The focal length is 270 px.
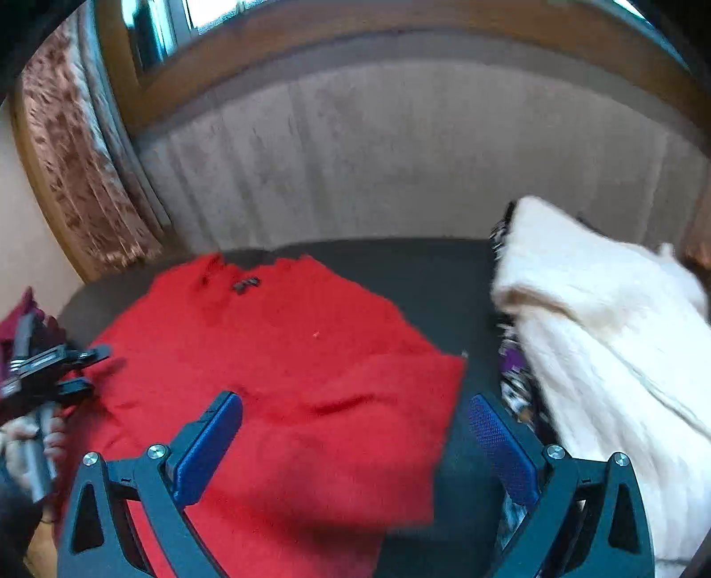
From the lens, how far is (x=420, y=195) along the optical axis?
464mm

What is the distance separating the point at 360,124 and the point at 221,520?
540mm

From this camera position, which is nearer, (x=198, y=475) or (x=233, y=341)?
(x=198, y=475)

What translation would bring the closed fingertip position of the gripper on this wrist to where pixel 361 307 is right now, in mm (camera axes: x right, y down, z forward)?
(7, -33, 136)

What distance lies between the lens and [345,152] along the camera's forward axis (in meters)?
0.436

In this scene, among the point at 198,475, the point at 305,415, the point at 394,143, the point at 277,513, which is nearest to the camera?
the point at 198,475

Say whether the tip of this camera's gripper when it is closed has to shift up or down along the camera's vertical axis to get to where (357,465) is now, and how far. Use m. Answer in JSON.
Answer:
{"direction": "down", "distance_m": 0.069}

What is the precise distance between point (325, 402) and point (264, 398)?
0.055m

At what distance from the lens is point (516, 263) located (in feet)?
0.610

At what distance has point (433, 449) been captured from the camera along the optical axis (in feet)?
0.525

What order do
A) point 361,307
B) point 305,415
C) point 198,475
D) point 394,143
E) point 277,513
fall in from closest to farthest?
point 198,475 < point 277,513 < point 305,415 < point 361,307 < point 394,143

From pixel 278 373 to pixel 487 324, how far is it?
0.643 ft

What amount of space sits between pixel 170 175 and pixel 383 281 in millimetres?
586

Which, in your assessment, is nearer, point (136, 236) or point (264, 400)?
point (264, 400)

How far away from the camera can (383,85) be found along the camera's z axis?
0.338 m

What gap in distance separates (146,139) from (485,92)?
71.0 centimetres

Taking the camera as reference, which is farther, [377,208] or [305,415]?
[377,208]

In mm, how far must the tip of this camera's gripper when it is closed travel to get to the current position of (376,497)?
86

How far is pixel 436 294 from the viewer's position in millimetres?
277

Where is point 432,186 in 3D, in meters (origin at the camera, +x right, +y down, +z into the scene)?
(0.142, -0.212, 0.445)

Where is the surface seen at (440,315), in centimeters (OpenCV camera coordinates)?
(8.4, 1.1, 25.4)

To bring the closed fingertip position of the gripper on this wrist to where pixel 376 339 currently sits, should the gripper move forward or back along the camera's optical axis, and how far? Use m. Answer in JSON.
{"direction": "forward", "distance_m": 0.107}

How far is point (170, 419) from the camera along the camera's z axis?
186mm

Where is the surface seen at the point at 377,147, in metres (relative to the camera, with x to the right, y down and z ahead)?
(0.041, -0.273, 0.418)

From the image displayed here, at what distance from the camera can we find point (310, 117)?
39.6 cm

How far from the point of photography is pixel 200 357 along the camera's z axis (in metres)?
0.245

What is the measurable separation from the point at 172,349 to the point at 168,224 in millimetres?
502
